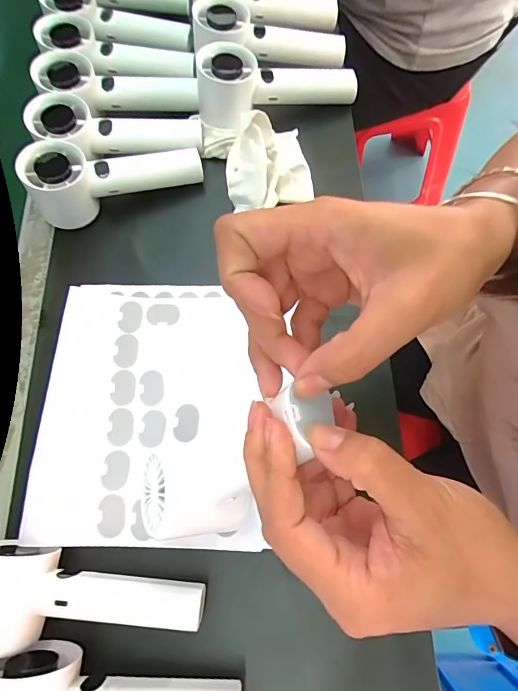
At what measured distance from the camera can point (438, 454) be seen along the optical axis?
51.4cm

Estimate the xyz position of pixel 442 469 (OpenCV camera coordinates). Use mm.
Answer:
(232, 157, 507)

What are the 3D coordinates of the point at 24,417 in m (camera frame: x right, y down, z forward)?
(-0.195, 0.060, 0.332)

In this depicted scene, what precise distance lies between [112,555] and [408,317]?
26.4 cm

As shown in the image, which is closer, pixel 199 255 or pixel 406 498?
pixel 406 498

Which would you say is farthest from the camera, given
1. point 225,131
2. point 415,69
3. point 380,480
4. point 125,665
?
point 415,69

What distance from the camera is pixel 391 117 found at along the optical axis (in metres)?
0.78

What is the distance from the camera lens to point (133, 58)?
1.430 feet

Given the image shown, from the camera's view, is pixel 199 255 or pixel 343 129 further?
pixel 343 129

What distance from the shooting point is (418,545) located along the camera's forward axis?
14.5 centimetres

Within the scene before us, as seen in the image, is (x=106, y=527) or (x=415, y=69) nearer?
(x=106, y=527)

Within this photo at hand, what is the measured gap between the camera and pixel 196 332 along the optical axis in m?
0.34

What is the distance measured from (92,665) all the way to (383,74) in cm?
86.9

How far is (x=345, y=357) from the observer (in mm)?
151

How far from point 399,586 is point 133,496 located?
0.713 ft

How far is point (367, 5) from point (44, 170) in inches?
23.89

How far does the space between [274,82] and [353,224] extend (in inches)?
12.98

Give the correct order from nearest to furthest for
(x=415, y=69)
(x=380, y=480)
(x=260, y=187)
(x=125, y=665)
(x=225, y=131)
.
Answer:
(x=380, y=480)
(x=125, y=665)
(x=260, y=187)
(x=225, y=131)
(x=415, y=69)

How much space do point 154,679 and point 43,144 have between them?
16.75 inches

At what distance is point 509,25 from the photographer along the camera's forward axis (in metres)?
0.64

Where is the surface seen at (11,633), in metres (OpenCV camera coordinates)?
(-0.151, 0.175, 0.244)

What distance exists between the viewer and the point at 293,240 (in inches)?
6.00

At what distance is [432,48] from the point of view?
0.64 meters
